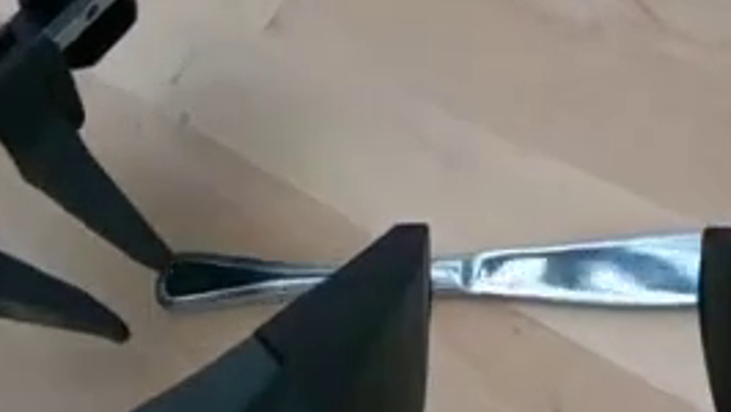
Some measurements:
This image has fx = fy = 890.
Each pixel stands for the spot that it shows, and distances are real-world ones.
distance from the spot at [614, 309] to the spot at [449, 127] is roughly 86mm
Straight-line distance, the spot at [155, 306] to the spot at [454, 298]: 114mm.
Looking through the camera, the spot at [611, 111] is about 274mm away.
